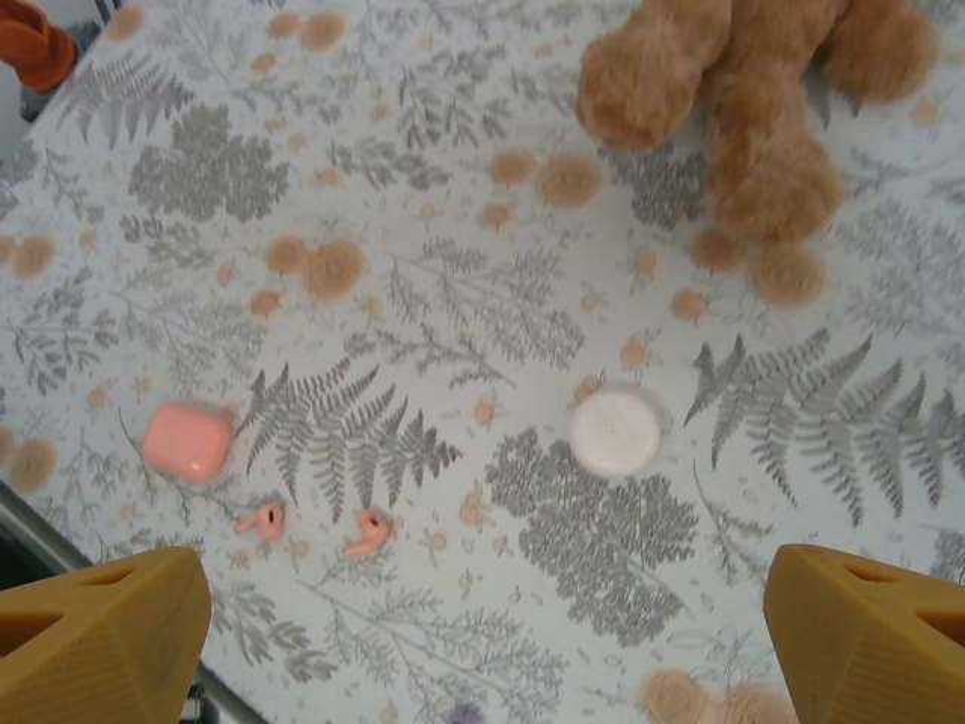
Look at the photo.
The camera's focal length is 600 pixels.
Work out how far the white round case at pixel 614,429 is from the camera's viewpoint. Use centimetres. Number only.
32.2

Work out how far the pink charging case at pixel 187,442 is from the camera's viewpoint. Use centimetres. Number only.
38.6

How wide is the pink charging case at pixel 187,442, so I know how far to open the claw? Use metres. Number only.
0.058

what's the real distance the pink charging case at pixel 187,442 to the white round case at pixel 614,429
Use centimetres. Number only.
27.2

